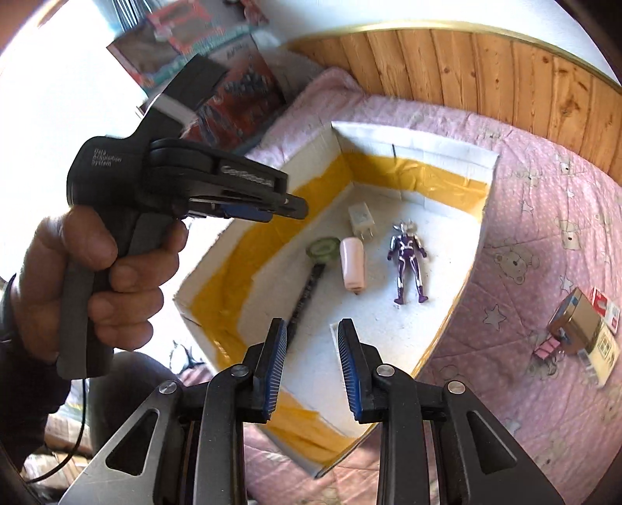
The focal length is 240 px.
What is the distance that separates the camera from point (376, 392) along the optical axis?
70 millimetres

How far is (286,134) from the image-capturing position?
0.578 meters

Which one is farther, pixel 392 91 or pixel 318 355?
pixel 392 91

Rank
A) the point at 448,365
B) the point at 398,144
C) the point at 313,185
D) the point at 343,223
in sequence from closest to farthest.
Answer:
the point at 448,365
the point at 398,144
the point at 313,185
the point at 343,223

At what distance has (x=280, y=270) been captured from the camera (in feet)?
1.112

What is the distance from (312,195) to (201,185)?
0.770 ft

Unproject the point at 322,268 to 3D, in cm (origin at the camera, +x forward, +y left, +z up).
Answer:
(31.1, -1.5, -0.7)

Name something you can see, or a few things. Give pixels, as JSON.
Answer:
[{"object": "brown carton", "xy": [579, 324]}]

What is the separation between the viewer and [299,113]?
58.8cm

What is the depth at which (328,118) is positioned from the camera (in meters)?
0.552

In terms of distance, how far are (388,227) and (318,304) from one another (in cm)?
14.1

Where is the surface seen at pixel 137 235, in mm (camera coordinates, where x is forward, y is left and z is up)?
(107, 96, 15)

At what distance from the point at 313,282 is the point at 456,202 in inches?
8.41

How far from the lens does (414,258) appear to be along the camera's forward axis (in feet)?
0.867

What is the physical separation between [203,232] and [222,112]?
41.5 cm

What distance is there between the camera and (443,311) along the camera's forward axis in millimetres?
231

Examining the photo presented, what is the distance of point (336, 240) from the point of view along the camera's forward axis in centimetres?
32.4

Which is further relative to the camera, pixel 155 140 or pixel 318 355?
pixel 318 355
